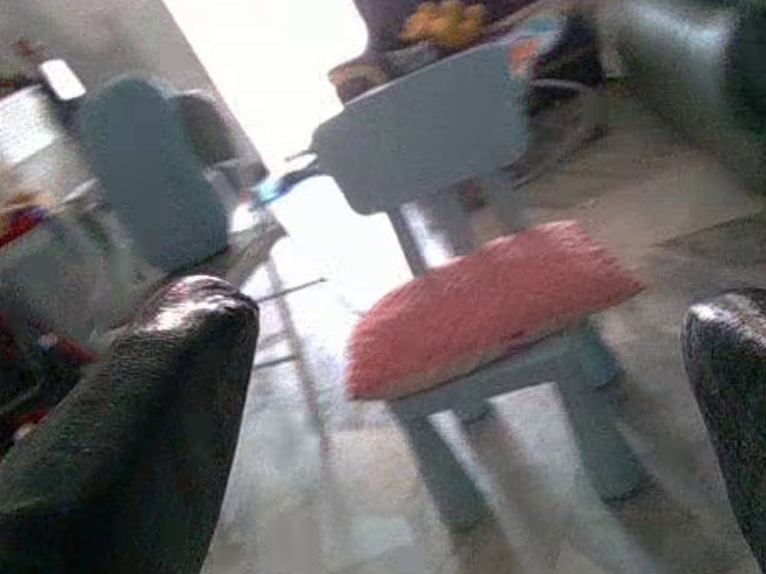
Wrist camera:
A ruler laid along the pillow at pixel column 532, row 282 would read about 399 mm.
